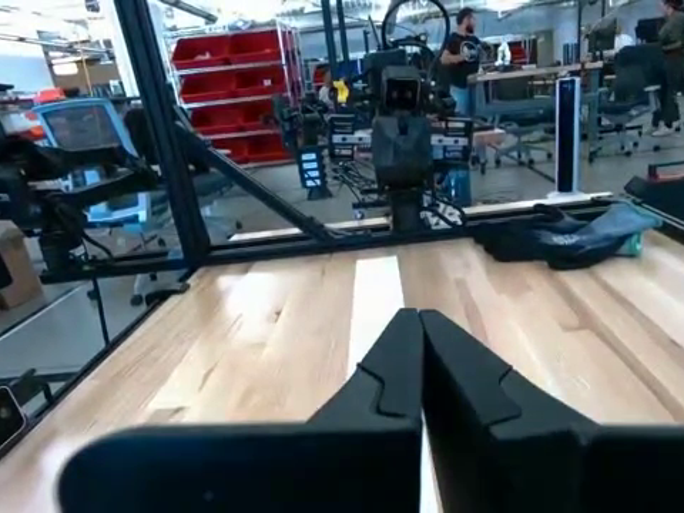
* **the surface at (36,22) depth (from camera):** 3787 mm.
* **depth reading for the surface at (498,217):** 773 mm.
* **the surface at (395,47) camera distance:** 616 mm.
